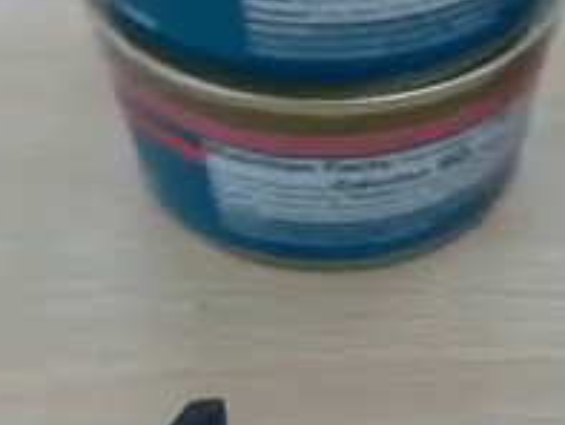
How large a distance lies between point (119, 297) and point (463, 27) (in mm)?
75

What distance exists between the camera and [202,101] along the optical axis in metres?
0.146

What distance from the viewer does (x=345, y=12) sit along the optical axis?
5.08 inches

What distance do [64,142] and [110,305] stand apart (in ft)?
0.143

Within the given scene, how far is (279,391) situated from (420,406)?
0.92 inches

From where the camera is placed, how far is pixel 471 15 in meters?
0.136

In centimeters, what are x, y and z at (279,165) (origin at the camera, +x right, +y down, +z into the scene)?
(0.0, -0.7, 15.0)

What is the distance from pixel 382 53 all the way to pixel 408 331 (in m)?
0.051

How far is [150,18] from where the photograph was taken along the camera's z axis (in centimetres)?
14.2

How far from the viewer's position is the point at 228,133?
14.8 centimetres

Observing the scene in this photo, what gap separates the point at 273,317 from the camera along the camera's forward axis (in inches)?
6.45

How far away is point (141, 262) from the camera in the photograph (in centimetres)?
17.1

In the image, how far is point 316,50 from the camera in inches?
5.28

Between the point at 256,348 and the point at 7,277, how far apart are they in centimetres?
4.7

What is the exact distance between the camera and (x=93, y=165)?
0.188m

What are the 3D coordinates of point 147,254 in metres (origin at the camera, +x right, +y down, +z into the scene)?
(-0.024, 0.008, 0.173)

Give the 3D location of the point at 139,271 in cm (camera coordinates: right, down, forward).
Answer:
(-2.5, 1.1, 17.0)

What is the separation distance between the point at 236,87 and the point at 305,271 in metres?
0.043
